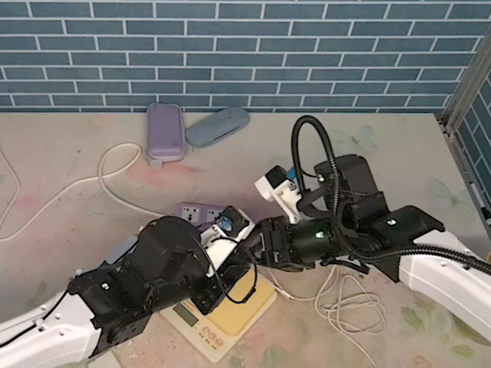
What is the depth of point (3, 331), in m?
0.502
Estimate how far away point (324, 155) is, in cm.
117.7
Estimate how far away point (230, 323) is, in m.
0.891
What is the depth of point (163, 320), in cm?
91.4
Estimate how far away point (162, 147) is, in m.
1.140
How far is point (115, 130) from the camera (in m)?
1.224
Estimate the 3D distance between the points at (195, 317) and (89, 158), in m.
0.435
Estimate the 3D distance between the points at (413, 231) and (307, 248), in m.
0.148
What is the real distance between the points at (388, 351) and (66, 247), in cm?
60.2
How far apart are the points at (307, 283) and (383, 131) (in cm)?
45.7
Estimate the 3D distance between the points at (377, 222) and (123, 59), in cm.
70.5
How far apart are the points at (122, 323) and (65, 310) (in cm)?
6.6
